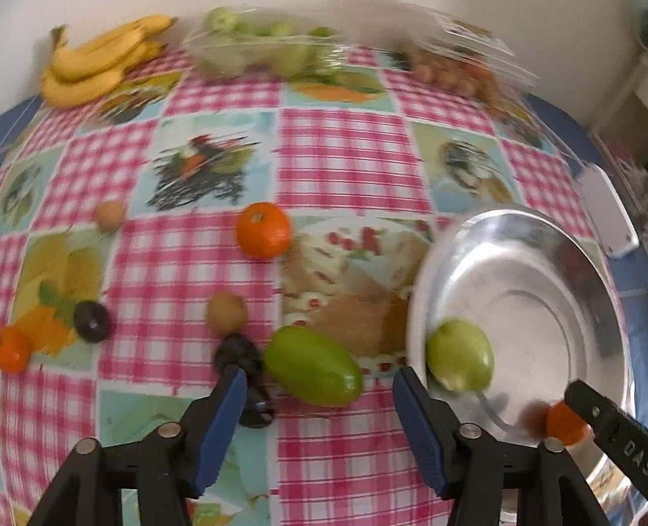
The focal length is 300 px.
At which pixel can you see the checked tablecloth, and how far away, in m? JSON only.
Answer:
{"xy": [346, 156], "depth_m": 0.253}

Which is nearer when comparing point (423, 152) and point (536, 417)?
point (536, 417)

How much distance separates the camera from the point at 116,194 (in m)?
0.216

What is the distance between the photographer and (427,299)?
0.546 ft

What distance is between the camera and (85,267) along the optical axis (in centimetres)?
18.5

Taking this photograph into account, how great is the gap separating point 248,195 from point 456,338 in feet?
0.582

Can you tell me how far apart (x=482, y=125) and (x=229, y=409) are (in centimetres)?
38.2

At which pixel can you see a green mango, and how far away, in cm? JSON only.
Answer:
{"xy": [314, 366], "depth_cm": 14.6}

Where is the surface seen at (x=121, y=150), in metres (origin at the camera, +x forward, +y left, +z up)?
(0.238, 0.199, 0.117)

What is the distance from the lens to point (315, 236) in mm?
214

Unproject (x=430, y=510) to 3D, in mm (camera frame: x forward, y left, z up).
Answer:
(137, -71, -157)

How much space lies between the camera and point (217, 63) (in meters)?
0.259

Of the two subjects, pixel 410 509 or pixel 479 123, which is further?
pixel 479 123

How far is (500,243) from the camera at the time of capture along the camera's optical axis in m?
0.221

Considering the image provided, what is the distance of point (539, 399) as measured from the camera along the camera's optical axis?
0.176 meters

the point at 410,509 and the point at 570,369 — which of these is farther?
the point at 570,369

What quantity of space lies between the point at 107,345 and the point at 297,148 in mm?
216

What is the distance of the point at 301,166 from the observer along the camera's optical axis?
0.796 feet

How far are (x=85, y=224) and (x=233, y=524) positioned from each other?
25.5cm
